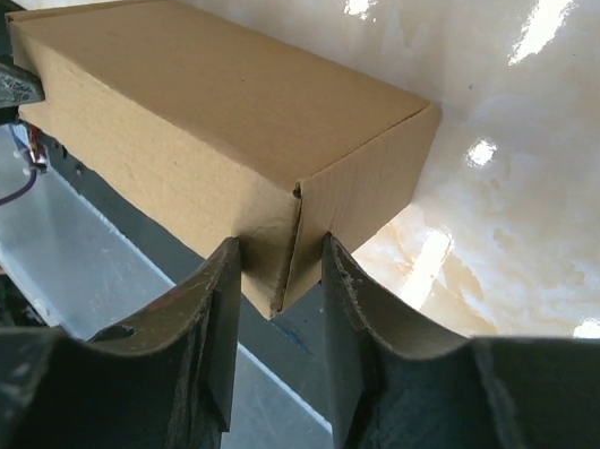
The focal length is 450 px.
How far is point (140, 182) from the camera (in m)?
0.175
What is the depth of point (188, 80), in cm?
17.1
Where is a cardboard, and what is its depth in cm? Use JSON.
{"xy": [228, 130], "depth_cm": 14.3}
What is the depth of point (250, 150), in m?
0.134
